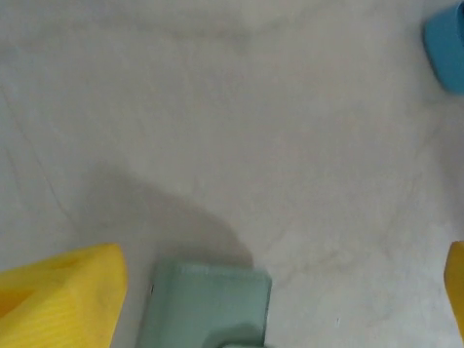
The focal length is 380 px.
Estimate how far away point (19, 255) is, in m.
0.18
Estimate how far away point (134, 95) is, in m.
0.23
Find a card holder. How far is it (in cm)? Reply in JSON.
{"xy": [210, 304], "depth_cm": 22.3}
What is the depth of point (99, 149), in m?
0.21
